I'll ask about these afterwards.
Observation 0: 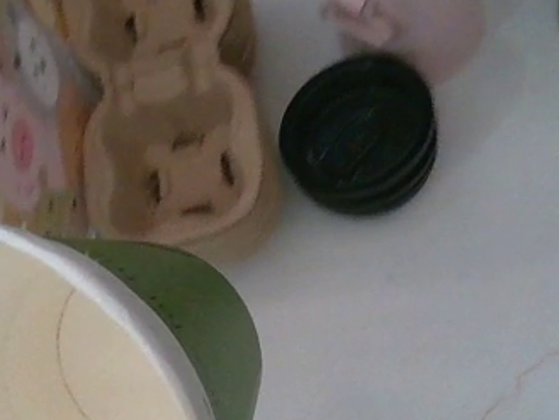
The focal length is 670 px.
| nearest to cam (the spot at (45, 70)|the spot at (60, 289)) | the spot at (60, 289) |
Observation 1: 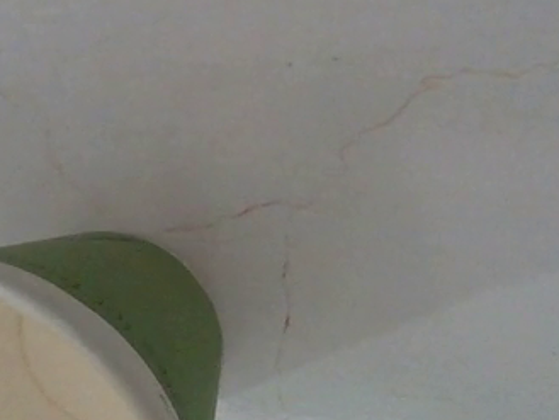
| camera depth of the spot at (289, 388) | 0.196 meters |
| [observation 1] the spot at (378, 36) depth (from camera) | 0.182 meters |
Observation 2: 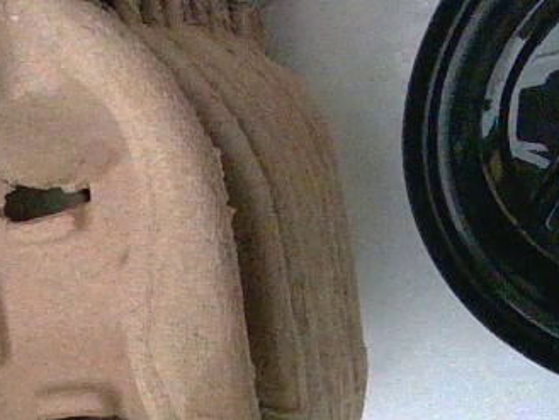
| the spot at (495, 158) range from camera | 0.131 meters |
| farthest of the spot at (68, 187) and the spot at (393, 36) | the spot at (393, 36) |
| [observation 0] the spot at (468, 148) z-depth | 0.434 meters |
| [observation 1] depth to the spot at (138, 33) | 0.188 meters |
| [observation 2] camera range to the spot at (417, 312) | 0.171 meters |
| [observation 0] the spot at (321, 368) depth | 0.408 meters |
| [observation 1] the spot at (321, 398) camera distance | 0.196 meters |
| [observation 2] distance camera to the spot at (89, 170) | 0.126 meters |
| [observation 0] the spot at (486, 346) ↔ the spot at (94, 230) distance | 0.237 meters |
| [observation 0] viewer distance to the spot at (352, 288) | 0.421 meters |
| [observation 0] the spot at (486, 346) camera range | 0.392 meters |
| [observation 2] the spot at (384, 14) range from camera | 0.166 meters |
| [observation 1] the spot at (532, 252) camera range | 0.185 meters |
